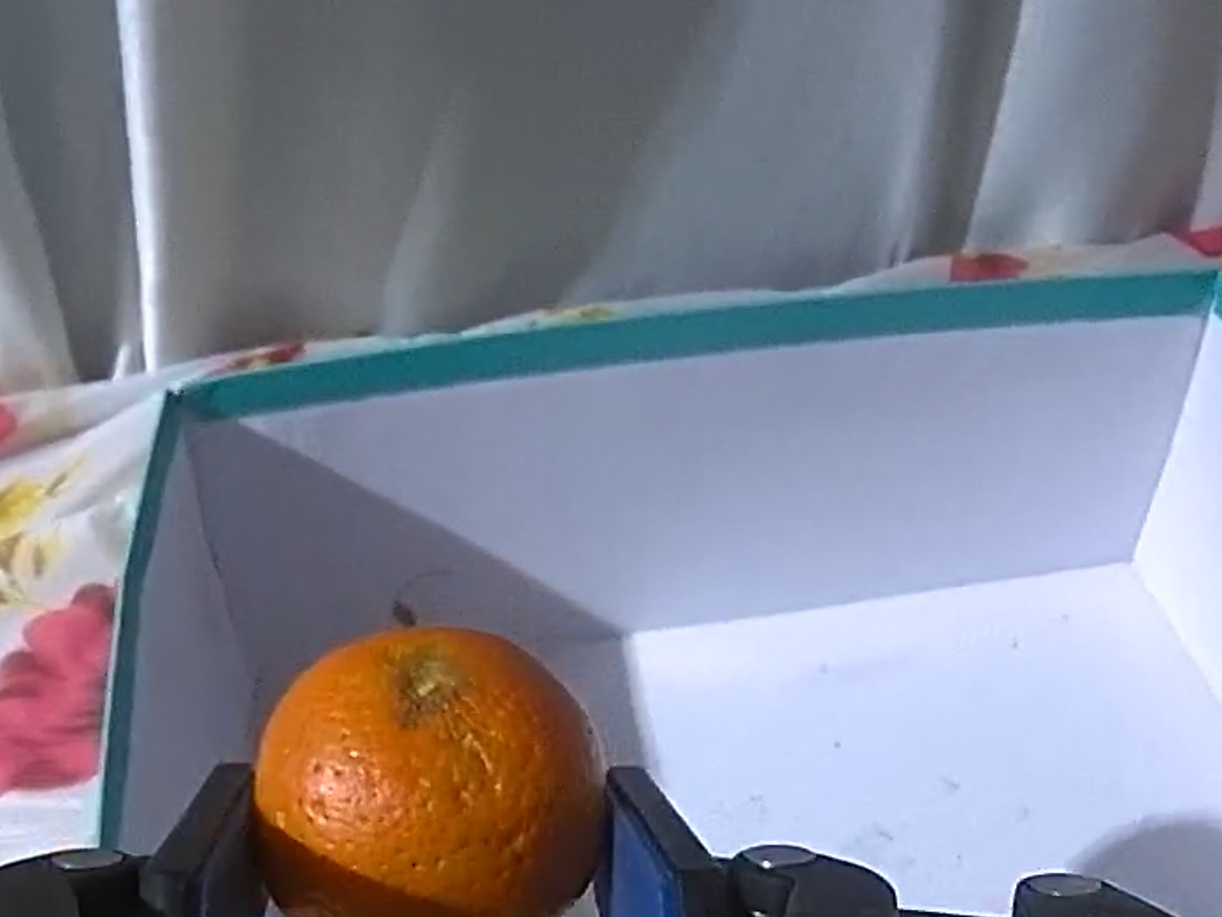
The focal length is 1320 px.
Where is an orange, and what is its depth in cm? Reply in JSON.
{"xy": [424, 808], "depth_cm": 12.3}
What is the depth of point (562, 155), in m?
0.476
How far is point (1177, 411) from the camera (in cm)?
33.5
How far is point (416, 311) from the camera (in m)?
0.501
